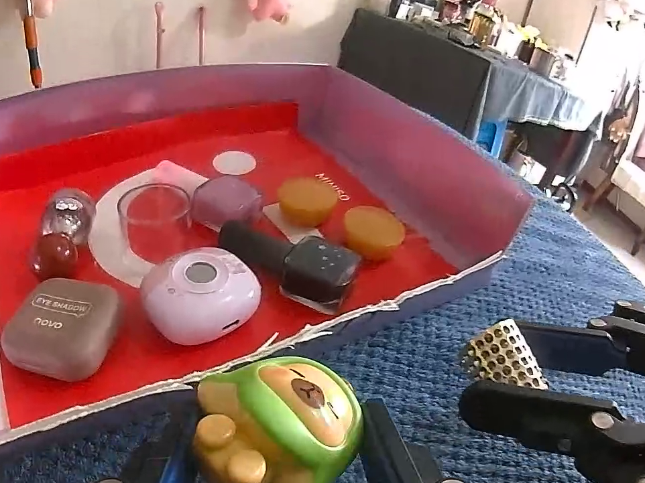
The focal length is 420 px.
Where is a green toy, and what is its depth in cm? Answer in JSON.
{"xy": [280, 431], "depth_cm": 9.5}
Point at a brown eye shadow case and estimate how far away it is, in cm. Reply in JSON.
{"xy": [60, 334], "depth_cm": 14.9}
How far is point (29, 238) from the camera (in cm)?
21.6
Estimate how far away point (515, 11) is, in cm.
160.7
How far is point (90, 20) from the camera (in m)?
0.942
